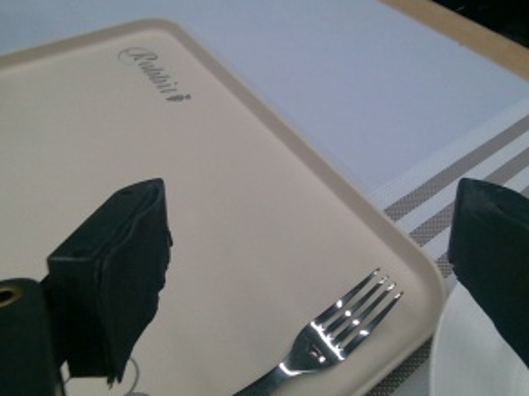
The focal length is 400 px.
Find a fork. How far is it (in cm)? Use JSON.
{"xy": [324, 346], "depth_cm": 20.1}
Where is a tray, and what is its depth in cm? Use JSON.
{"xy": [29, 129], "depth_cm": 29.7}
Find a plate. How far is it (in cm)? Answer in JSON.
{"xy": [479, 367], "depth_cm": 17.0}
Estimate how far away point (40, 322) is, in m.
0.055
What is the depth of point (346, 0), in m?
0.472
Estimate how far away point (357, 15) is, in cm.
44.7
